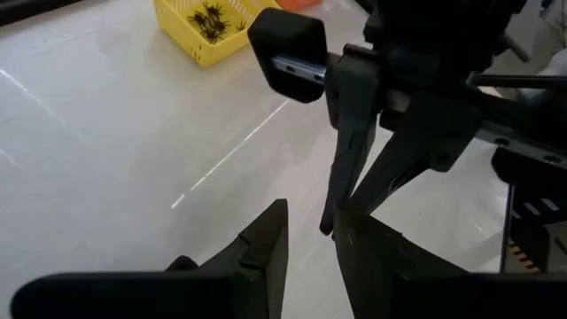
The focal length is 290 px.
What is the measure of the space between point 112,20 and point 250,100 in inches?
7.86

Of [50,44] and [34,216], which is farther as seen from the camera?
[50,44]

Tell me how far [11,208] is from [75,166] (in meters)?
0.06

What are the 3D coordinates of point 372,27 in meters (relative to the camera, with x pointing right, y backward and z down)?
(0.044, -0.145, -0.069)

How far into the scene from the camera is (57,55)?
12.43 inches

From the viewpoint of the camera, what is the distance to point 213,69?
39.6 centimetres

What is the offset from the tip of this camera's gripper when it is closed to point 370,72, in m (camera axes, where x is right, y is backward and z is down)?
(0.030, -0.027, -0.062)

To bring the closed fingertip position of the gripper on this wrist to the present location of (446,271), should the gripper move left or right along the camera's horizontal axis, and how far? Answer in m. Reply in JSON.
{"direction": "right", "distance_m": 0.023}

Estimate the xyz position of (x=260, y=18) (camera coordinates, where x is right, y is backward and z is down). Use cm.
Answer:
(-1.5, -16.6, -8.4)

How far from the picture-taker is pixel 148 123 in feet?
1.08

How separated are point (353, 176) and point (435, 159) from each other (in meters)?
0.05

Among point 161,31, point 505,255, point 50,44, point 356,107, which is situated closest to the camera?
point 356,107

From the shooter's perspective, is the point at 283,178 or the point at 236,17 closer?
the point at 283,178

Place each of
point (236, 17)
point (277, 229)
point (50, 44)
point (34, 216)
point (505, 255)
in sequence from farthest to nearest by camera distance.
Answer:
1. point (505, 255)
2. point (236, 17)
3. point (50, 44)
4. point (34, 216)
5. point (277, 229)

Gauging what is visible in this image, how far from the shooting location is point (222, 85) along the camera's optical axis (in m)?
0.39

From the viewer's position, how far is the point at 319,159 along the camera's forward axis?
0.41 meters

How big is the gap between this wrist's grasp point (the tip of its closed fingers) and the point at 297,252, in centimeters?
24.7

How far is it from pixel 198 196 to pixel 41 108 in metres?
0.18

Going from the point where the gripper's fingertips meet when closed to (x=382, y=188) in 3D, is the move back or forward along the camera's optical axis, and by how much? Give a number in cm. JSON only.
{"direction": "forward", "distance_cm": 2.1}

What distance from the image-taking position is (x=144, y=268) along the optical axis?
0.27 meters

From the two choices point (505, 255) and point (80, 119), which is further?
point (505, 255)

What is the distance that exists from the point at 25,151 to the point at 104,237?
11.0 centimetres

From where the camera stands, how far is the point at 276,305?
74 millimetres

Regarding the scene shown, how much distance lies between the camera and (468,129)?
12.5 centimetres

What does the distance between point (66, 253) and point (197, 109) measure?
202 millimetres

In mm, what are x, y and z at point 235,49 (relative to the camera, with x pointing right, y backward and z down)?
(-73, -411, -163)

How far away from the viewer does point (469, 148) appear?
586 mm
